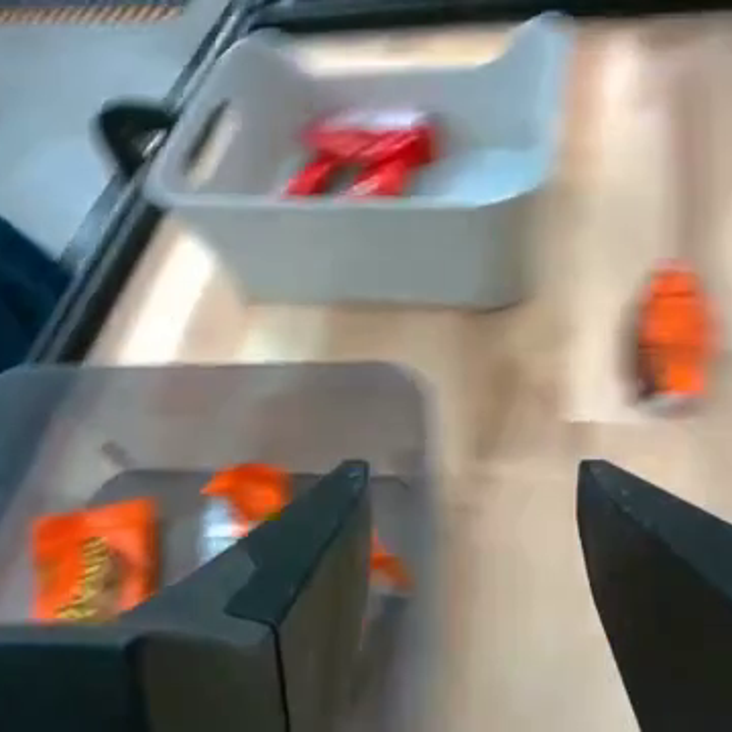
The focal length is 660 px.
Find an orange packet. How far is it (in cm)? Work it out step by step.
Location: (96, 541)
Opposite edges: (33, 560), (155, 560)
Apparent size = 155 − 33 = 122 px
True size ≈ 5.1 cm
Distance = focal length × true size / apparent size = 660 × 5.1 / 122 = 27.6 cm
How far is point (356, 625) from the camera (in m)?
0.09
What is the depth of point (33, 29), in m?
2.59
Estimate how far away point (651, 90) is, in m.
0.41
